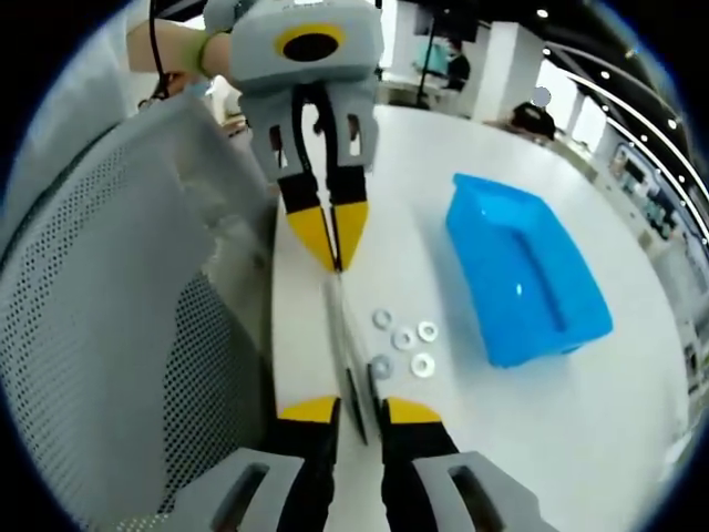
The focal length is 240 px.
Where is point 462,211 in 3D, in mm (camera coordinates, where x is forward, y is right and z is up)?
(186, 92, 64)

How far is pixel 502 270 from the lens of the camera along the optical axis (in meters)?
0.132

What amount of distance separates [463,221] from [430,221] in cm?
4.6

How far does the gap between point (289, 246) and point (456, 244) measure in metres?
0.151

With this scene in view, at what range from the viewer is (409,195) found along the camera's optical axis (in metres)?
0.251

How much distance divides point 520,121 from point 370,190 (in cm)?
228.8

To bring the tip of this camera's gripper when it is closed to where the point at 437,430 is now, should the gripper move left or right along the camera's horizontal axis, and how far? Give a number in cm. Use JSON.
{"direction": "right", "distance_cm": 2.5}

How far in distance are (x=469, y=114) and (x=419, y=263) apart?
446.4cm

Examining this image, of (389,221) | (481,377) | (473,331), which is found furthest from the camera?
(389,221)

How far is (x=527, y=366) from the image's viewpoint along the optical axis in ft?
0.464

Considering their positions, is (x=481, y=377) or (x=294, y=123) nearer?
(x=294, y=123)

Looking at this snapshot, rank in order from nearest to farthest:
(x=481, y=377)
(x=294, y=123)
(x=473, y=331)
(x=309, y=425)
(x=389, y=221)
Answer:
(x=309, y=425)
(x=294, y=123)
(x=481, y=377)
(x=473, y=331)
(x=389, y=221)

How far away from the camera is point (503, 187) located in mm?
195

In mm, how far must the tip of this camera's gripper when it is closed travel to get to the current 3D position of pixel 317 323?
56

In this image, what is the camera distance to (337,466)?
0.339 feet

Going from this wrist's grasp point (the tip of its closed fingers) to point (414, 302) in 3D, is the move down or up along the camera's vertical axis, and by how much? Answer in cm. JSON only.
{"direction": "up", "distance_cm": 4.8}

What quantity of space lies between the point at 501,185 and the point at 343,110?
17.7 centimetres

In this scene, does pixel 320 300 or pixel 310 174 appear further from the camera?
pixel 320 300

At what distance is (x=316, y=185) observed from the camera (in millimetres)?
138

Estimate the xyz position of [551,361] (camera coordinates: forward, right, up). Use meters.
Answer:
(0.143, 0.167, -0.068)

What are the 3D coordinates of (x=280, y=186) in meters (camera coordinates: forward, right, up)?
(0.128, -0.047, 0.058)

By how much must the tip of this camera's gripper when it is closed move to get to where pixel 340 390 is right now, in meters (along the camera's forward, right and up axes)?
(0.005, -0.015, -0.003)

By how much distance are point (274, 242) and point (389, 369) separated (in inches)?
6.19

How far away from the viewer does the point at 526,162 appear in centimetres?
42.9

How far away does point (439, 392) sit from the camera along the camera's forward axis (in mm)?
132

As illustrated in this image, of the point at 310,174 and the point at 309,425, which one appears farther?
the point at 310,174

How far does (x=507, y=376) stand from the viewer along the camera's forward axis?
0.138 metres
